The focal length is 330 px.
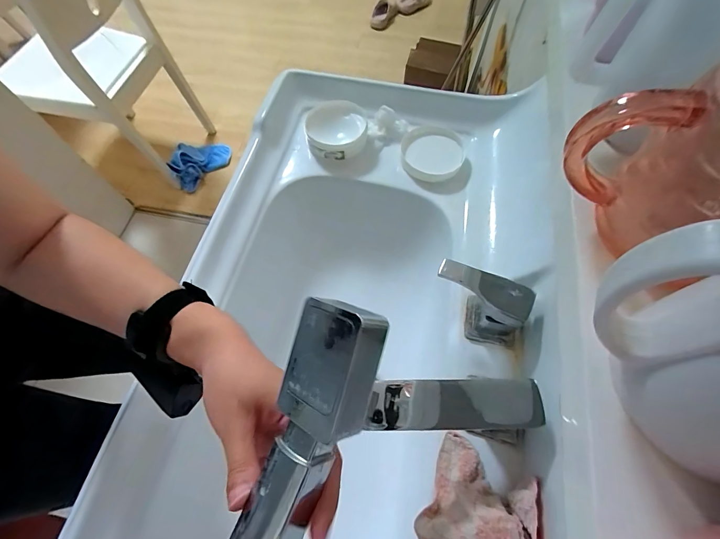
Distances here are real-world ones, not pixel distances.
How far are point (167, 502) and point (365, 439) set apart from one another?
0.238 metres

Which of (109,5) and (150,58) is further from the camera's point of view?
(150,58)

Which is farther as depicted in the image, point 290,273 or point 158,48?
point 158,48

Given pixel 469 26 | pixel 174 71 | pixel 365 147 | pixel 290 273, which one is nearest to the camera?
pixel 365 147

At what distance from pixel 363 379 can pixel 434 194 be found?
0.424 meters

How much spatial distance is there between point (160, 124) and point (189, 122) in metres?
0.179

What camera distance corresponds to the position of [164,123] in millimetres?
1592

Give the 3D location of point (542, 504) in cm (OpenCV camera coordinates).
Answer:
(16.6, 21.4, 30.1)

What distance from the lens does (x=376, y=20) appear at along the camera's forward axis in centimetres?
202.8

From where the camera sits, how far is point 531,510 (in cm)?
29.8

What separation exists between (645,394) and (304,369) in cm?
15.0

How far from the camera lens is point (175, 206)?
56.82 inches

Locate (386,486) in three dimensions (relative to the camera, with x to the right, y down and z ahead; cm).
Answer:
(3.4, 27.9, 42.3)

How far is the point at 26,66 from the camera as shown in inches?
37.86

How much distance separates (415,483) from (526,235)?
415 millimetres

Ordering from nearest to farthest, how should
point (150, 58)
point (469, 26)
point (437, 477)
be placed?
point (437, 477), point (150, 58), point (469, 26)

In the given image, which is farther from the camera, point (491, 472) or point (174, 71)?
point (174, 71)

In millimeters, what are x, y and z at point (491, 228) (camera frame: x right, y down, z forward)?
(230, -71, 580)

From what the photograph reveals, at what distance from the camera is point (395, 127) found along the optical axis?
0.572 metres

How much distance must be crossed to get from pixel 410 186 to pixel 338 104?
192 millimetres

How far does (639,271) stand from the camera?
9.5cm

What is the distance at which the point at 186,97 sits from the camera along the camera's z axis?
1468mm

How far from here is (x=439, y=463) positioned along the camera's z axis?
373mm
